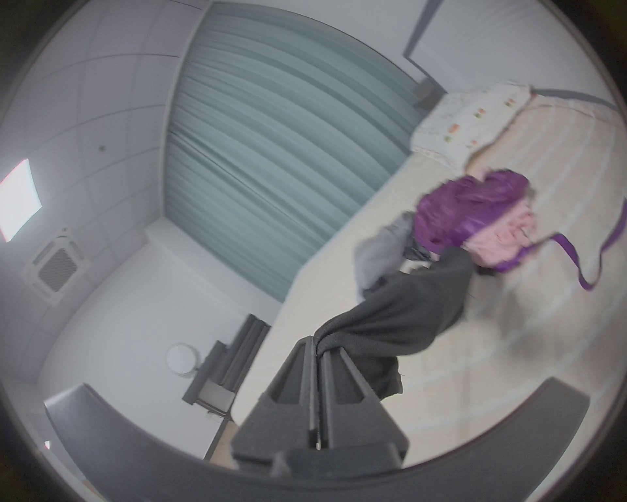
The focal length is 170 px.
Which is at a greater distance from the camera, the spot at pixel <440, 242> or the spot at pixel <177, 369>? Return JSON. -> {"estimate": "spot at pixel <177, 369>"}
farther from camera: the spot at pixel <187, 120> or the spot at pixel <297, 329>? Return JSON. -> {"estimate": "spot at pixel <187, 120>"}
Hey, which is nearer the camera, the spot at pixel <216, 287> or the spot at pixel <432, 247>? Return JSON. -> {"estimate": "spot at pixel <432, 247>"}
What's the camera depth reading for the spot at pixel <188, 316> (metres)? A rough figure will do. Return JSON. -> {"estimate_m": 2.3}
